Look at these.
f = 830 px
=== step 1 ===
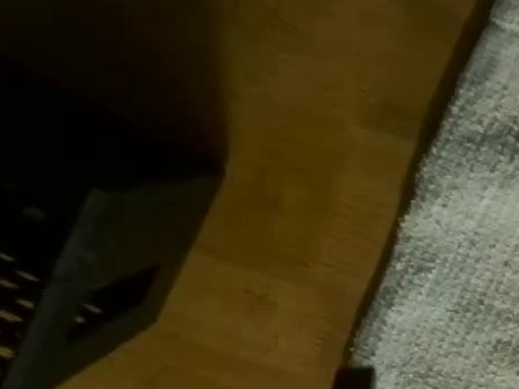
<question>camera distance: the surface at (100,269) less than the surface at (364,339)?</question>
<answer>yes</answer>
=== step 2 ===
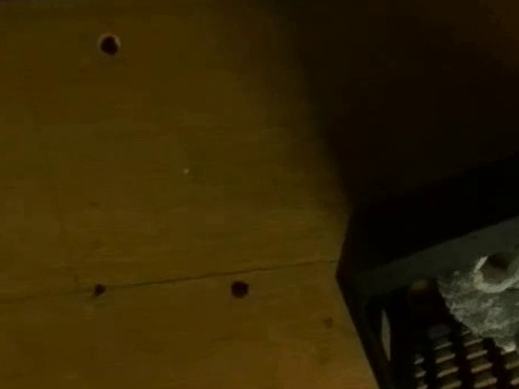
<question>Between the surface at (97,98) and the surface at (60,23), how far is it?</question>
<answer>37mm</answer>
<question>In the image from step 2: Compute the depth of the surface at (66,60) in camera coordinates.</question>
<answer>434mm</answer>
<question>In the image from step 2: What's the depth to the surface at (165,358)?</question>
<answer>451mm</answer>
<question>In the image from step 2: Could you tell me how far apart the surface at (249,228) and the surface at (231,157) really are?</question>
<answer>37mm</answer>
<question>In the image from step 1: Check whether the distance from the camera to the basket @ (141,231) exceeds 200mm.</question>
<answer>yes</answer>
